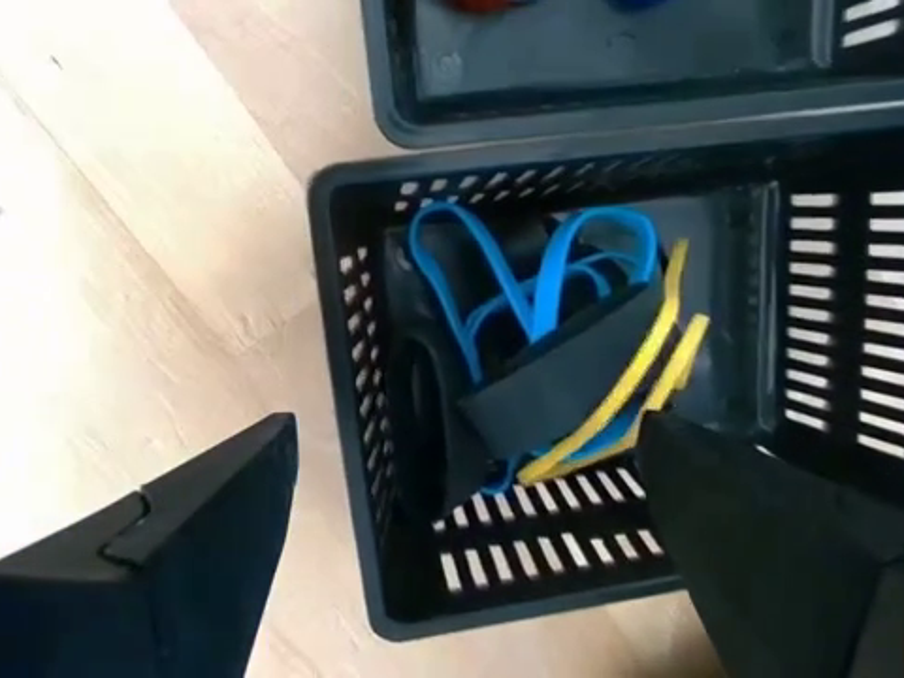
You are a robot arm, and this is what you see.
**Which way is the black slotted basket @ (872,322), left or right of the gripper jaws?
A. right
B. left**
A.

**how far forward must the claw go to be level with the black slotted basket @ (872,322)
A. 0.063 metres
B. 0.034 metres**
A.

